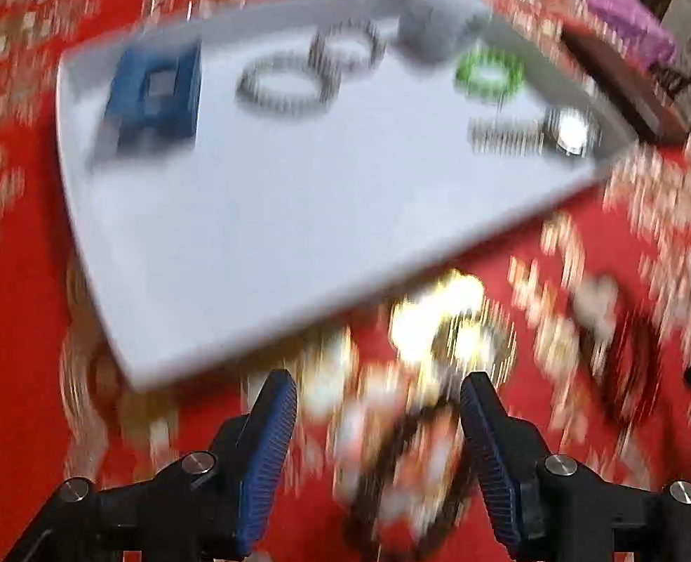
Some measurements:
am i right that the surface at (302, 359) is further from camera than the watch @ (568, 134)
No.
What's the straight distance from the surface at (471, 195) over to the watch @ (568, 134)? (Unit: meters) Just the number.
0.104
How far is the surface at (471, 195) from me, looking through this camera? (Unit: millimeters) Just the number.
236
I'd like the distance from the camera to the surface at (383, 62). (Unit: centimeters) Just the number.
27.9
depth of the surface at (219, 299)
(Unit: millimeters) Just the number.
185
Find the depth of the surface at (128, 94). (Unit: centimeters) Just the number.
19.3
